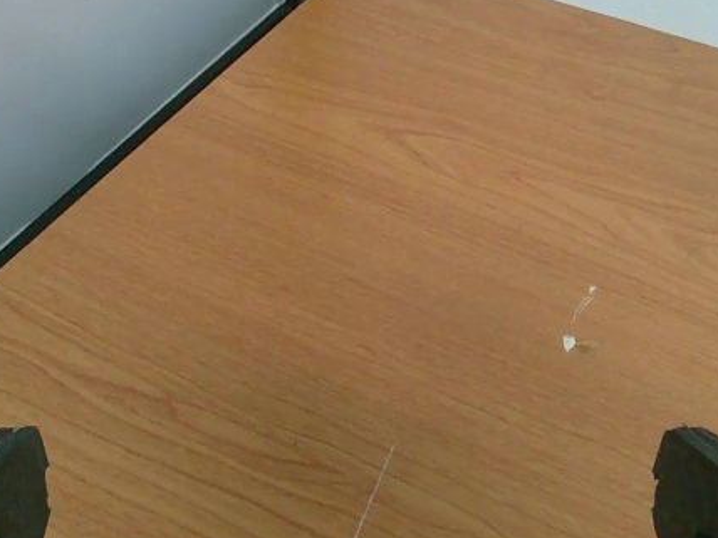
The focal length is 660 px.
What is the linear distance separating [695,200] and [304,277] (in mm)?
205

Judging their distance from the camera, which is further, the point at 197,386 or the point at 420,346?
the point at 420,346

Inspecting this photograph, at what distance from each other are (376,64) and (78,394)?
25.2 centimetres

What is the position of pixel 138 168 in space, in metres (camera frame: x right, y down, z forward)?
(-0.107, -0.049, 0.313)

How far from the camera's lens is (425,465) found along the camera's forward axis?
0.760ft

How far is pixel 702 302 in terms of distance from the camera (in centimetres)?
29.0

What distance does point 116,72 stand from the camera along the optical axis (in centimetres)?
36.9

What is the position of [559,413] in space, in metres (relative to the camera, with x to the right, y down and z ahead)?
(0.075, 0.054, 0.249)

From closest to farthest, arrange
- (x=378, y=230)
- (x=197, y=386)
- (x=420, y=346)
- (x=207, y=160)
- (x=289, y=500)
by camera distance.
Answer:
(x=289, y=500) < (x=197, y=386) < (x=420, y=346) < (x=378, y=230) < (x=207, y=160)

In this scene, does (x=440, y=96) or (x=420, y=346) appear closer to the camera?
(x=420, y=346)

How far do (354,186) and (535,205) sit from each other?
0.292ft

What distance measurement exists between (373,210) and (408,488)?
132 mm

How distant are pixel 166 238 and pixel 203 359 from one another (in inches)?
2.55

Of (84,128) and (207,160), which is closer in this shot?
(207,160)

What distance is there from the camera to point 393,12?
430 millimetres

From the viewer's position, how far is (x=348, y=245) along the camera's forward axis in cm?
29.3

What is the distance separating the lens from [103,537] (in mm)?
207

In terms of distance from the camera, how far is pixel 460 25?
0.43 meters

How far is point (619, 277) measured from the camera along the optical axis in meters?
0.30

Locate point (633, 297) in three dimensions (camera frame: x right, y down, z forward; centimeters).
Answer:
(11.9, 1.2, 28.8)

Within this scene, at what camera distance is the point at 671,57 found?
42.3 centimetres

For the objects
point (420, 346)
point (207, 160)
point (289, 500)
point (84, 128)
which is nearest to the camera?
point (289, 500)

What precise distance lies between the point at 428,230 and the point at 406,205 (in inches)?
0.72
